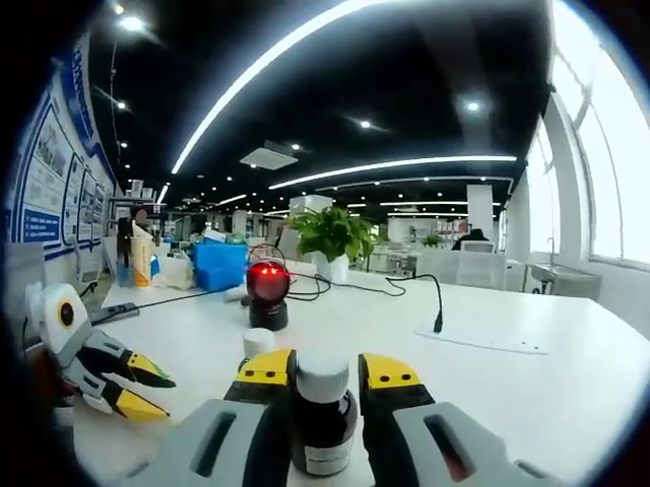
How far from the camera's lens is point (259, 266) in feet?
1.269

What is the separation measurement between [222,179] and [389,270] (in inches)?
191.62

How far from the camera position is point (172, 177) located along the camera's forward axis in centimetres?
449.1

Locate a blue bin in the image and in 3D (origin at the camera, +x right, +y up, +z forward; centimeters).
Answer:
(222, 265), at (-34.5, -4.8, 59.4)

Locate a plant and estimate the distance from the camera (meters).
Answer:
(329, 231), 0.815 meters

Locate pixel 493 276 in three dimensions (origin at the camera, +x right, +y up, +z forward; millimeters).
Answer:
(747, -128, 813)

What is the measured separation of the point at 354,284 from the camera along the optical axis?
0.871 m

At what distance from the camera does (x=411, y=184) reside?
477.0 cm

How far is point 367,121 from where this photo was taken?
2.867 metres

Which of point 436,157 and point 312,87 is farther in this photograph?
point 436,157

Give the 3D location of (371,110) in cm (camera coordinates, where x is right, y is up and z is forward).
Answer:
(51.4, 200.9, 258.6)

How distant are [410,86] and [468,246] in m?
2.040

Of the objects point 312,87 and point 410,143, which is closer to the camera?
point 312,87

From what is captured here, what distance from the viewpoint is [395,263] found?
13.802 ft

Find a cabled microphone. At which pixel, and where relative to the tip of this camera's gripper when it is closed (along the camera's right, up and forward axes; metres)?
[439,326], offset (0.202, -0.103, 0.258)

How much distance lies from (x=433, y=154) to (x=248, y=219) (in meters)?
4.748

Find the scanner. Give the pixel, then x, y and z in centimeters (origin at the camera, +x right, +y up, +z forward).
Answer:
(268,292), at (-12.3, -7.9, 37.6)

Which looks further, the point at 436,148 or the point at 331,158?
the point at 331,158

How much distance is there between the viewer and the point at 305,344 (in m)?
0.348

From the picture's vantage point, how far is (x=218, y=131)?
3019 mm

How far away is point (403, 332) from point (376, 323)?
72mm
